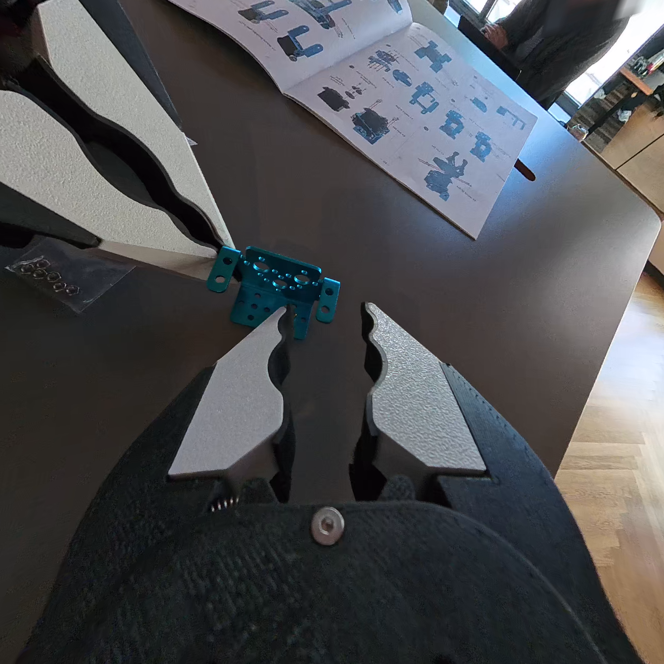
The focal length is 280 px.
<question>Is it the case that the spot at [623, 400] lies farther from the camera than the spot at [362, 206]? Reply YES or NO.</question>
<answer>YES</answer>
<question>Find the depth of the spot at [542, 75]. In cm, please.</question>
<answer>129.6 cm</answer>
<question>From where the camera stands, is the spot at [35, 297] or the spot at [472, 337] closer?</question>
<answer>The spot at [35, 297]</answer>
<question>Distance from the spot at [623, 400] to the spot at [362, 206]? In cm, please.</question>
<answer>245.8 cm</answer>
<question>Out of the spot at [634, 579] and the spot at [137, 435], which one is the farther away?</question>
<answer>The spot at [634, 579]</answer>
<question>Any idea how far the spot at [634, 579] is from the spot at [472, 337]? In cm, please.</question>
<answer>214.0 cm</answer>
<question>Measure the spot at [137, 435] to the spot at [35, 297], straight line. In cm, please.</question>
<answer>8.3 cm</answer>
